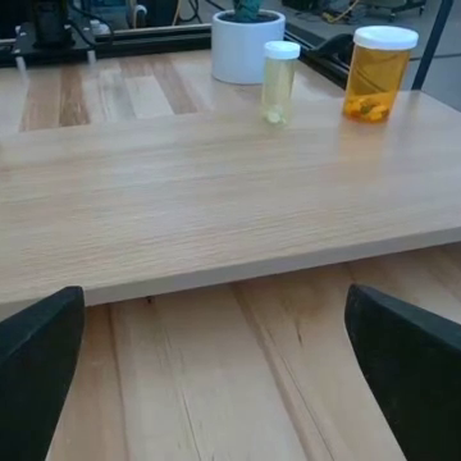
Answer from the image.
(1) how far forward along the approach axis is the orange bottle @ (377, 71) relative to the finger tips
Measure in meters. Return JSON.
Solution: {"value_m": 0.271}
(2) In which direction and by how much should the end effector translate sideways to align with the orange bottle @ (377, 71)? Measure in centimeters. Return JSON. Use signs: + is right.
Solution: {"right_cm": 15.4}
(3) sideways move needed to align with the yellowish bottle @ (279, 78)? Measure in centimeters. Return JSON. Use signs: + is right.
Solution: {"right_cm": 7.2}
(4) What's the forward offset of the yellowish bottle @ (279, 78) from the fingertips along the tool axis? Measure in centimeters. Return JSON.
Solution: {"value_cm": 26.6}
